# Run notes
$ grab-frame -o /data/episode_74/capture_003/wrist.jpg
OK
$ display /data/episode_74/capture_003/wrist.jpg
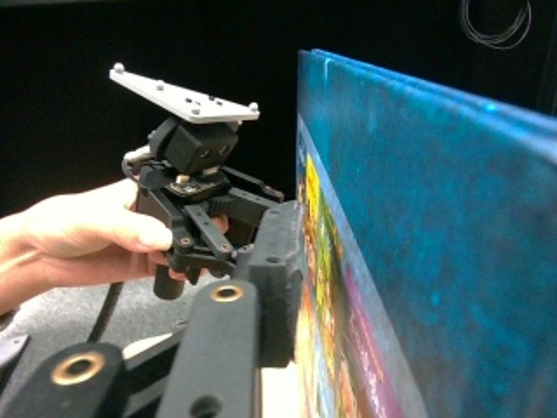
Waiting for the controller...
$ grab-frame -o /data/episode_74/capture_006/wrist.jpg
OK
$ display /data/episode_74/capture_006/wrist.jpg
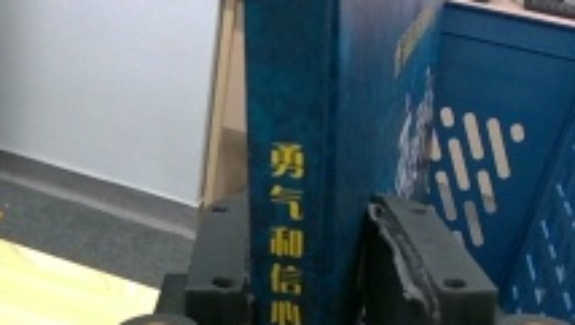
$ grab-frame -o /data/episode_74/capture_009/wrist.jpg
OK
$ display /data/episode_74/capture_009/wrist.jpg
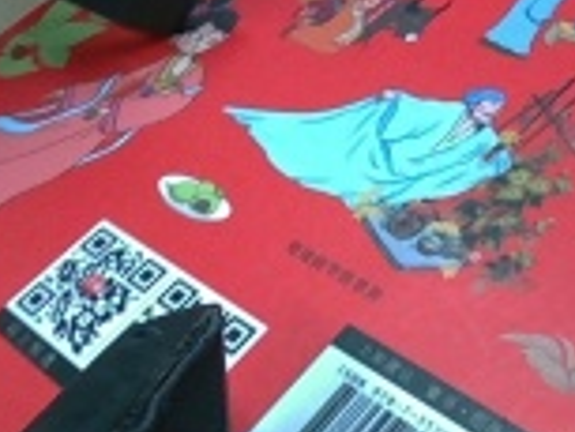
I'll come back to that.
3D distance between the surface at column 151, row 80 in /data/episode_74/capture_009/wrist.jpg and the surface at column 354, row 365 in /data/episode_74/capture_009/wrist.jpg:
0.3 feet
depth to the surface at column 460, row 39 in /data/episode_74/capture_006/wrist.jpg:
0.9 feet
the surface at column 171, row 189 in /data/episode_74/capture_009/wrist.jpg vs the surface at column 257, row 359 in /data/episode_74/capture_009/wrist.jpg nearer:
The surface at column 257, row 359 in /data/episode_74/capture_009/wrist.jpg
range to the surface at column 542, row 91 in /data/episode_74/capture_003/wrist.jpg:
4.1 feet
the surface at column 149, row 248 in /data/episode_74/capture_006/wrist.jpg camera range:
5.2 feet
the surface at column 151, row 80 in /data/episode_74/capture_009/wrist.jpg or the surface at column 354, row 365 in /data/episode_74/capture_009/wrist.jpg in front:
The surface at column 354, row 365 in /data/episode_74/capture_009/wrist.jpg
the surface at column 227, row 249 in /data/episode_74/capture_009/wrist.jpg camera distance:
0.4 feet
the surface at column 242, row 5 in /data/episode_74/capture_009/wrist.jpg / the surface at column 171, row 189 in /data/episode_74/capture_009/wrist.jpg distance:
0.2 feet
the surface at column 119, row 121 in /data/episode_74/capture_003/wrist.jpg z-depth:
4.0 feet
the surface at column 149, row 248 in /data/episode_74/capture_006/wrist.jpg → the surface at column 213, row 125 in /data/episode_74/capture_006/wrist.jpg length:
1.3 feet
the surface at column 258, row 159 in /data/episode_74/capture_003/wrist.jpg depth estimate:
4.5 feet
